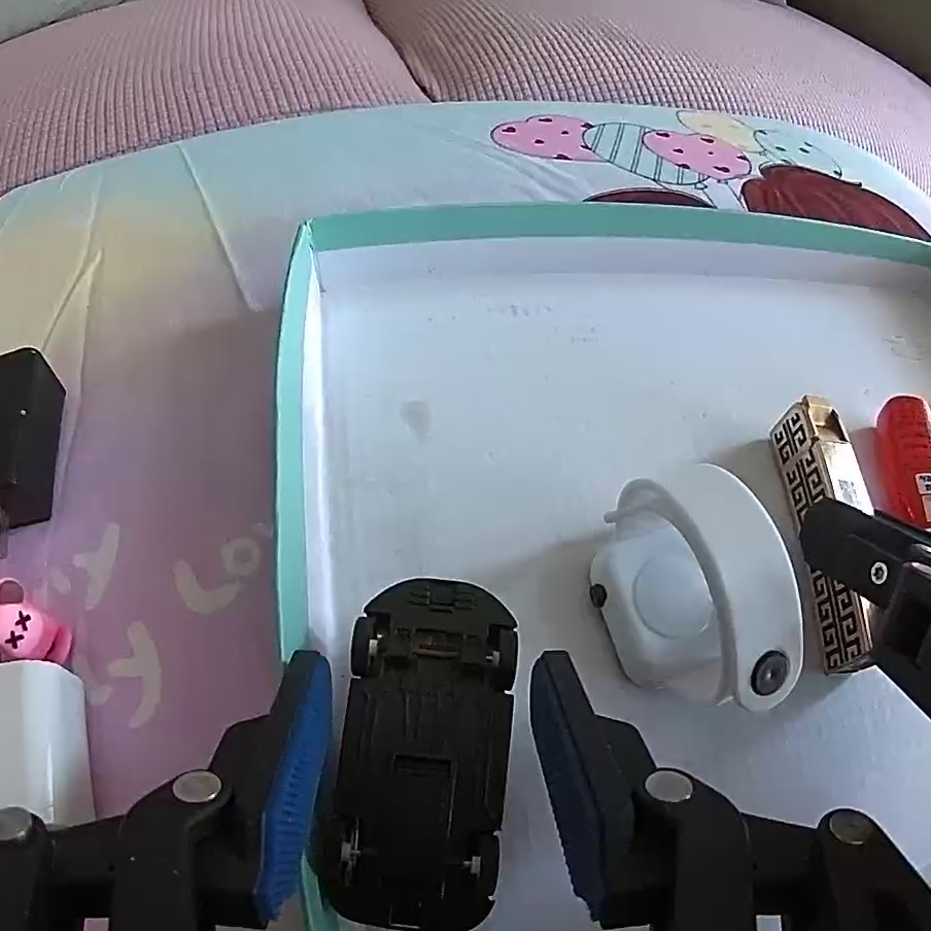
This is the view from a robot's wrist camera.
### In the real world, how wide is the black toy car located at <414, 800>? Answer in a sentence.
Width-wise, the black toy car located at <414, 800> comes in at 3.2 centimetres.

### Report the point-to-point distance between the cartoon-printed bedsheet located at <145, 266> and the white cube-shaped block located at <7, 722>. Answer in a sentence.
distance from the cartoon-printed bedsheet located at <145, 266> to the white cube-shaped block located at <7, 722> is roughly 18.0 centimetres

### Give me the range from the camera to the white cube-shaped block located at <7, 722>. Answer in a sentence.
The camera depth at the white cube-shaped block located at <7, 722> is 12.0 centimetres.

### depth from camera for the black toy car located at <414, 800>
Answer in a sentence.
The picture puts the black toy car located at <414, 800> at a depth of 11.0 centimetres.

